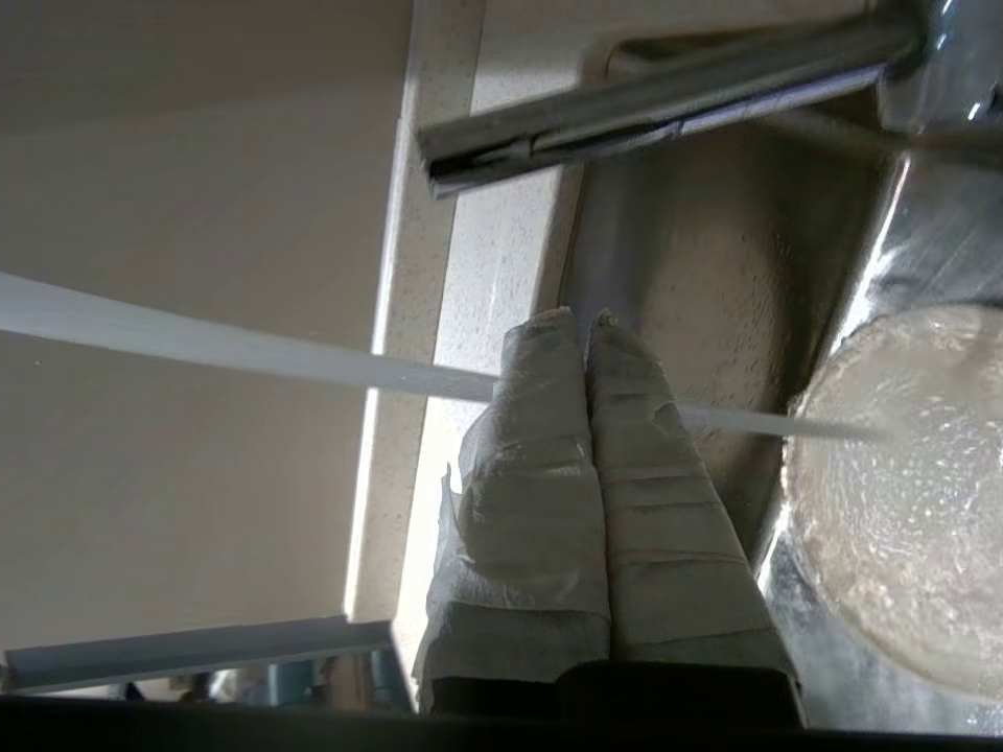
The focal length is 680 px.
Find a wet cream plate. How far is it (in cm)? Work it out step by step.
Pixel: (980, 502)
Edges: (980, 306), (980, 699)
Size in pixels = 699 - 306 = 393 px
Real size: about 19.8 cm
Distance = focal length * real size / size in pixels = 680 * 19.8 / 393 = 34.3 cm
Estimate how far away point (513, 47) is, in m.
0.414
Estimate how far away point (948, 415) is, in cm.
34.5
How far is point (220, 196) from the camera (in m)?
0.447
